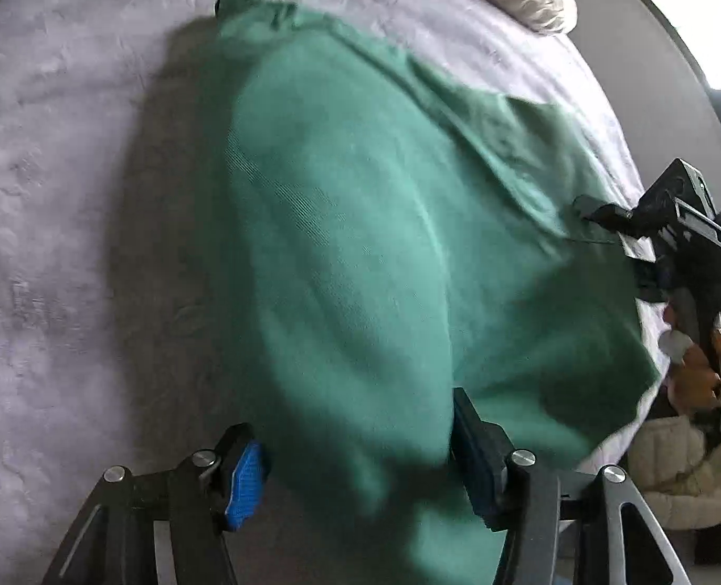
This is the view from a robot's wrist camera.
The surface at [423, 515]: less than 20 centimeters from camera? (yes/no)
Yes.

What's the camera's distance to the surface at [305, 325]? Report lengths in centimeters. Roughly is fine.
10 centimeters from the camera.

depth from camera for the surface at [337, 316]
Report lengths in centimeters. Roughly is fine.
Approximately 10 centimeters.

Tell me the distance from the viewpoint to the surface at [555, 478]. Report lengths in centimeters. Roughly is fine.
The surface at [555, 478] sits about 6 centimeters away.

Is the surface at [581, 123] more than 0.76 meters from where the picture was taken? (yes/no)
No.

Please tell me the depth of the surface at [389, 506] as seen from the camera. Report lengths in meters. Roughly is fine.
Close to 0.09 meters.

